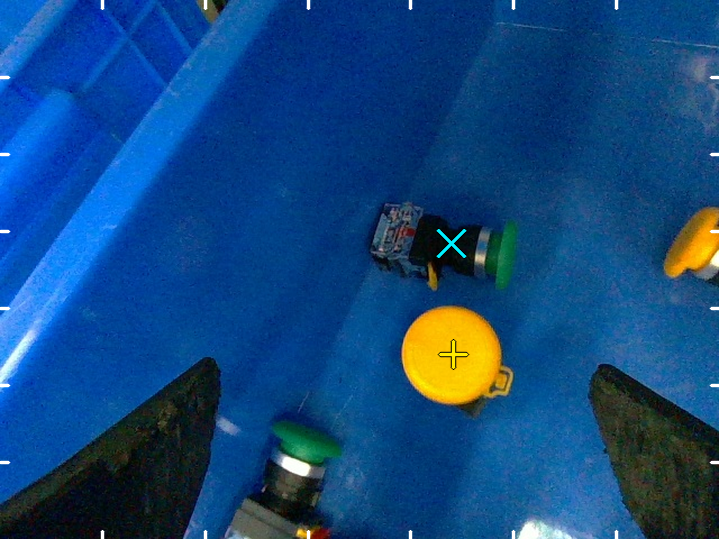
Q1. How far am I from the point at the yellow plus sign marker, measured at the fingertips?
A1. 101 mm.

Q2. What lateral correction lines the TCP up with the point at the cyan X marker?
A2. Right: 41 mm.

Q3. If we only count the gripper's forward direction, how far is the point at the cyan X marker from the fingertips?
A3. 145 mm.

